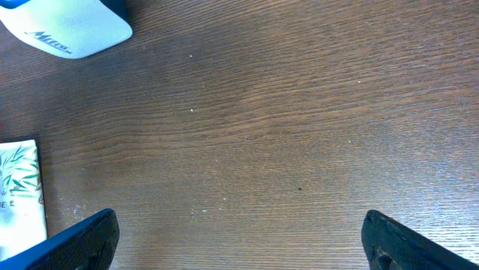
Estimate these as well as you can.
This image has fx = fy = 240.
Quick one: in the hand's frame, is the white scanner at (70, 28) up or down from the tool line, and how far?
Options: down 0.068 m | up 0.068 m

up 0.068 m

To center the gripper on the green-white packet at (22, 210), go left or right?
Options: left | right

left

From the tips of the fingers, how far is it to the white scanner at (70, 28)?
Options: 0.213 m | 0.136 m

0.213 m

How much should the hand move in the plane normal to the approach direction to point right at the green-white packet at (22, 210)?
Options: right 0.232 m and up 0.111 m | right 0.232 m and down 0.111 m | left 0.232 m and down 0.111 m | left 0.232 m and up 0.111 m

left 0.232 m and down 0.111 m

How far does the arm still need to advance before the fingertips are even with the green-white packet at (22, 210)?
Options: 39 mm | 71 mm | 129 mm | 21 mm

129 mm

